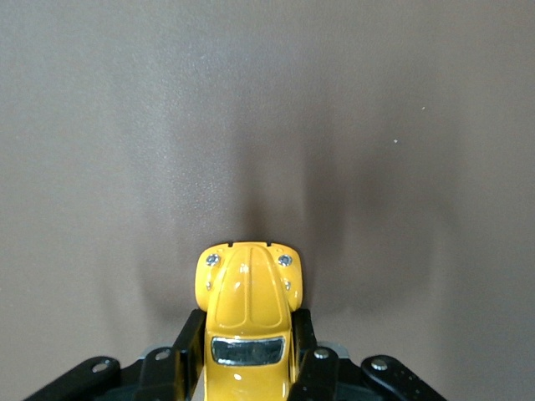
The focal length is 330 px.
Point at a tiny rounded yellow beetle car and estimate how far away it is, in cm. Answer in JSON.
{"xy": [247, 281], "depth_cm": 13.3}
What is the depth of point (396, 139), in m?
0.15
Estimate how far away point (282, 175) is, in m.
0.15
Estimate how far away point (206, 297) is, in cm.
14.0
